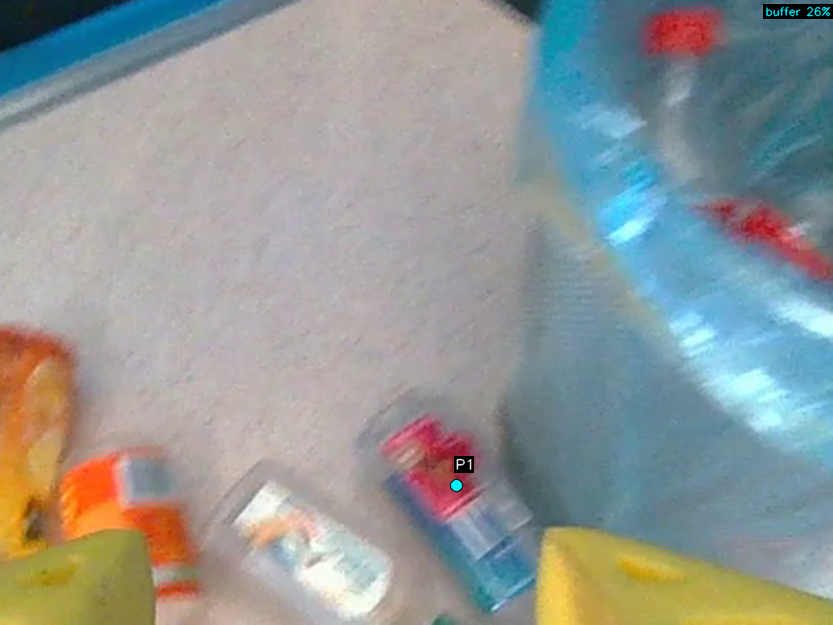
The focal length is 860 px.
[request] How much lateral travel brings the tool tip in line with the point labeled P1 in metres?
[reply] Right 0.060 m.
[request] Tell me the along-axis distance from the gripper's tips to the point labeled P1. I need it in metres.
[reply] 0.262 m.
